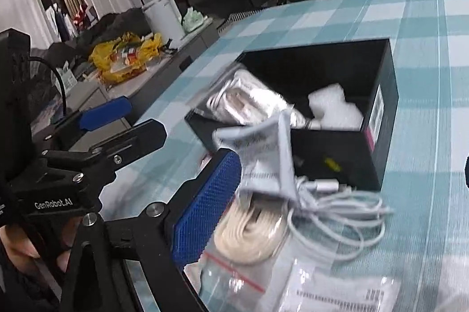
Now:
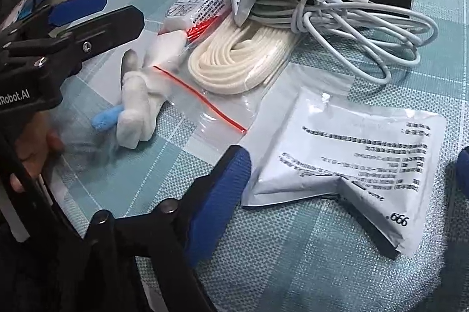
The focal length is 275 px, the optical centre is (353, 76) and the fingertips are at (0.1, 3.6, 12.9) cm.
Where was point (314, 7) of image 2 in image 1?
[294, 208]
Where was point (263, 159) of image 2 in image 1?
out of view
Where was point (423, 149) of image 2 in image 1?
[377, 309]
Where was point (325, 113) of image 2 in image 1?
[312, 281]
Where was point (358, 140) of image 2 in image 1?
[334, 301]
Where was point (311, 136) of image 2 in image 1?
[302, 298]
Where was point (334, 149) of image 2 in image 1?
[318, 307]
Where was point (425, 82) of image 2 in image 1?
[393, 244]
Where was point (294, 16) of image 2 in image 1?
[282, 210]
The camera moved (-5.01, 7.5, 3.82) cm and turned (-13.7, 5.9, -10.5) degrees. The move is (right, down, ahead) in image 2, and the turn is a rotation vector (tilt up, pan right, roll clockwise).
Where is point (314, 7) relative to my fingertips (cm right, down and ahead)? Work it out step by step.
Match in image 1: (294, 208)
Lens distortion: too large to triangulate
Estimated depth: about 14.4 cm
Right of the camera = (x - centre x) * depth / focal length = (314 - 353) * 14.4 / 275 = -2.0 cm
Down from the camera = (y - centre y) * depth / focal length = (7 - 76) * 14.4 / 275 = -3.6 cm
From the fingertips = (right, down, depth) - fingertips = (-2.0, -3.6, 14.4) - (0.1, 3.6, 12.9) = (-2.1, -7.2, 1.5) cm
Would closing now pinch that exact spot? no
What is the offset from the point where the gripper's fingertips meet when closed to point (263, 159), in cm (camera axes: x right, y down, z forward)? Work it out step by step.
Match in image 1: out of view, so can't triangulate
Estimated depth: about 11.6 cm
Right of the camera: about -4.1 cm
Down from the camera: about 3.8 cm
From the fingertips = (right, down, depth) - fingertips = (-4.1, 3.8, 11.6) - (0.1, 3.6, 12.9) = (-4.2, 0.2, -1.3) cm
Would closing now pinch that exact spot? maybe
